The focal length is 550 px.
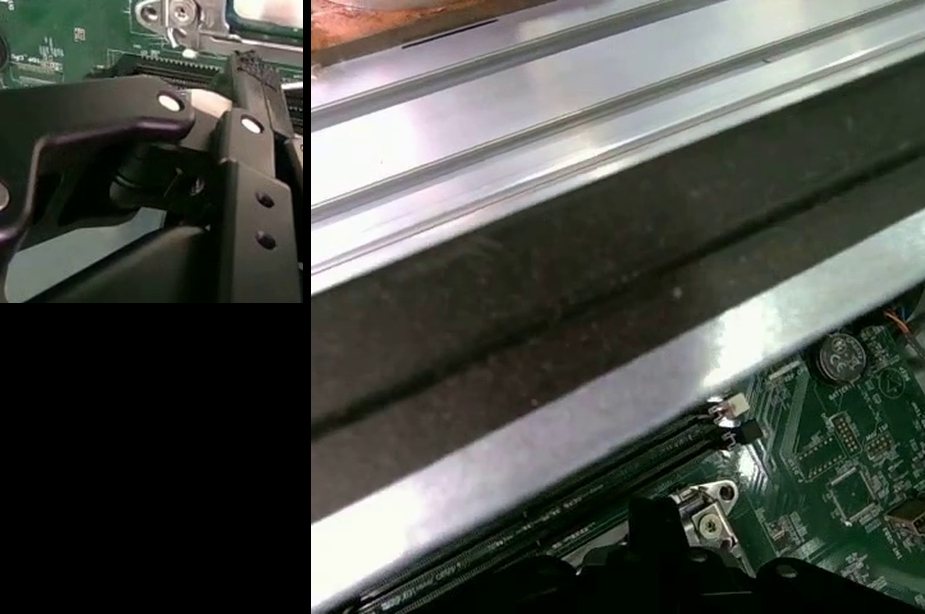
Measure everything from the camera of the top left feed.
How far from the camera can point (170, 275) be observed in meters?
0.082

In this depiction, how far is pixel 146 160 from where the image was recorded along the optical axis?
0.371 ft

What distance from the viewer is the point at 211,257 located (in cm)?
8.6

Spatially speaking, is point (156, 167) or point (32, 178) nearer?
point (32, 178)

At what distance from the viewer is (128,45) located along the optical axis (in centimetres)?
18.3

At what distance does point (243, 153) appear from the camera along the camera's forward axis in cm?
11.0

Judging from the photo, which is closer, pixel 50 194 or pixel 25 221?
pixel 25 221

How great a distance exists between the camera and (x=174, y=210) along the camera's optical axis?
12.0 cm

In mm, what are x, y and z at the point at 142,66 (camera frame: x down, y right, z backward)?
(-28, -3, -180)

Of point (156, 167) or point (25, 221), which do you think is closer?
point (25, 221)

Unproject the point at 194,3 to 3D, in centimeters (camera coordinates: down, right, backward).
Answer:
(-4.4, 1.3, -16.0)

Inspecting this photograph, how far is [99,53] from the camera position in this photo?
0.189m

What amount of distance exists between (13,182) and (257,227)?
38 mm

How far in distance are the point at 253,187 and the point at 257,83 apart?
1.99 inches

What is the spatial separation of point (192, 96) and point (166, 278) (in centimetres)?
5.6

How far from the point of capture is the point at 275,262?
0.081 m

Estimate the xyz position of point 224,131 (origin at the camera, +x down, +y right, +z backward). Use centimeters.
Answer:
(-0.4, 1.5, -11.5)

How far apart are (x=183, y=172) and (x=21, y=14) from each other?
0.104 meters

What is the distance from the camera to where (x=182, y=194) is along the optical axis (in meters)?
0.118

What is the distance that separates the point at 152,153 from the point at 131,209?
15mm
